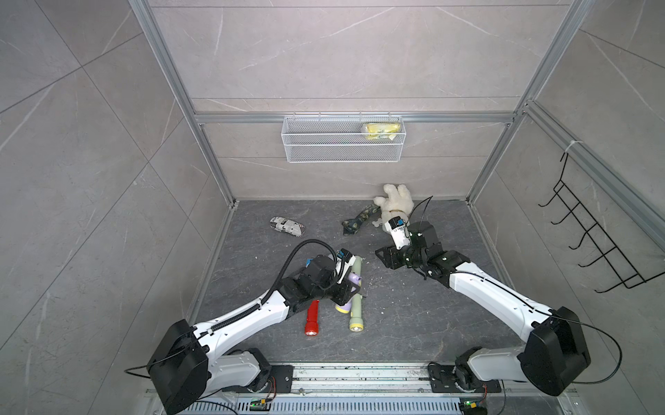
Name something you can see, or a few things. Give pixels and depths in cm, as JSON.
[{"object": "yellow packet in basket", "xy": [377, 130], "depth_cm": 86.3}, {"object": "white wire mesh basket", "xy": [361, 139], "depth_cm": 91.3}, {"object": "metal base rail", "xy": [320, 389], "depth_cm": 74.4}]
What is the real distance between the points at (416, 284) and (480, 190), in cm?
59.2
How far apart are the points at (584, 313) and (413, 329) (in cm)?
47.4
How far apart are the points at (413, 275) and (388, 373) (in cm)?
35.8
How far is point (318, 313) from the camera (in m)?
0.876
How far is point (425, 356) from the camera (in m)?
0.797
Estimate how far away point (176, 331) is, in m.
0.429
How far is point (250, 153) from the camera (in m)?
1.073
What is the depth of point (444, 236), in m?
1.099
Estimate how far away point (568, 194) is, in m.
0.754
